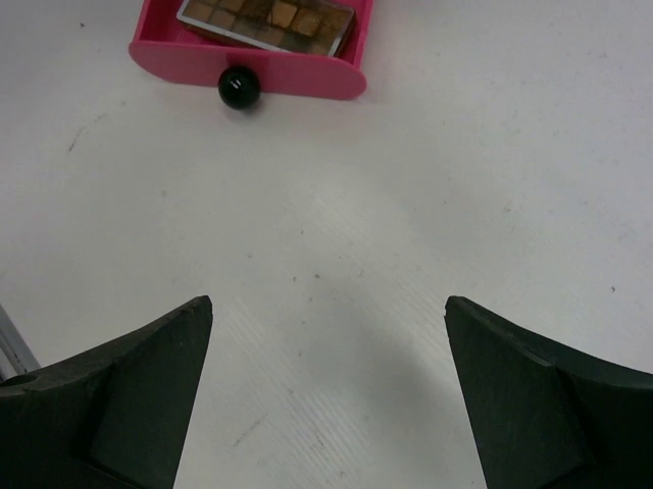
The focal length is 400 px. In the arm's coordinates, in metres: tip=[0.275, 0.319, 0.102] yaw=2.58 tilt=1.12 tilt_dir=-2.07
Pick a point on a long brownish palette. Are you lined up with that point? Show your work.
Long brownish palette: pixel (296, 25)
Spot straight below the gripper: (353, 332)
Gap right in the picture: about -0.032 m
Gap up in the picture: about 0.214 m
Picture right, in the arm's axes = (cos(yaw), sin(yaw)) = (cos(2.58), sin(2.58)) = (-0.846, 0.533)
Picture up, in the arm's axes = (-sin(yaw), cos(yaw)) = (-0.533, -0.846)
Move = gap right * picture right + gap up * picture up = -0.032 * (-0.846, 0.533) + 0.214 * (-0.533, -0.846) = (-0.087, -0.198) m
Goal = tip + move = (0.275, 0.319) + (-0.087, -0.198) = (0.188, 0.121) m
Distance to move = sqrt((-0.087)^2 + (-0.198)^2) = 0.216 m
Lined up (within 0.02 m)? 0.216 >= 0.02, so no
